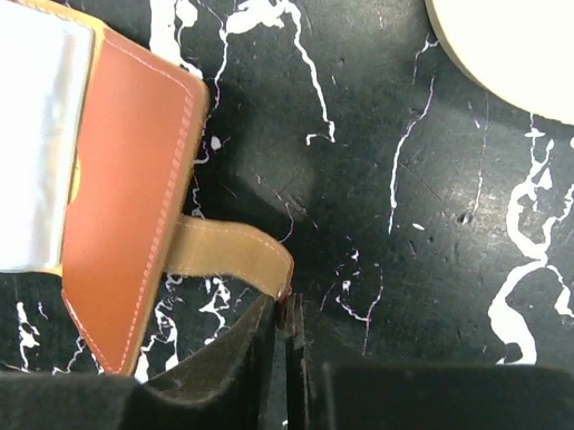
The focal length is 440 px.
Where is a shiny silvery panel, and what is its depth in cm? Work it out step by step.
Pixel: (3, 148)
Edges: (20, 6), (20, 272)
Size in the image = 272 - 6 = 266 px
Actual size: about 9.2 cm
Depth = focal length * actual size / size in the image = 440 * 9.2 / 266 = 15.2 cm
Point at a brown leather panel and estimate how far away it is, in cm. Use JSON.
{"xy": [133, 182], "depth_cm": 13.1}
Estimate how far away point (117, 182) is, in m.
0.14
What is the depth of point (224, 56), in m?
0.15
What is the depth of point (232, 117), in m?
0.15
